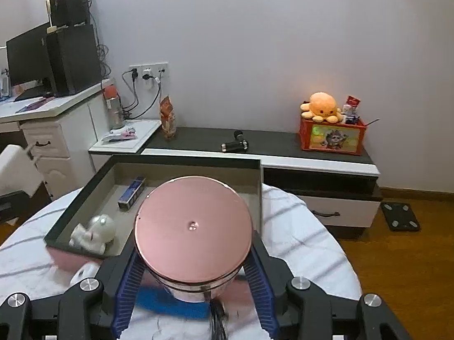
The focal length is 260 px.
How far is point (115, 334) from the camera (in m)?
0.062
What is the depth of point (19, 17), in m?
1.319
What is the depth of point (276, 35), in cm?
109.8
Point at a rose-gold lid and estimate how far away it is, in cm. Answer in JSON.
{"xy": [194, 226], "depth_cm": 9.9}
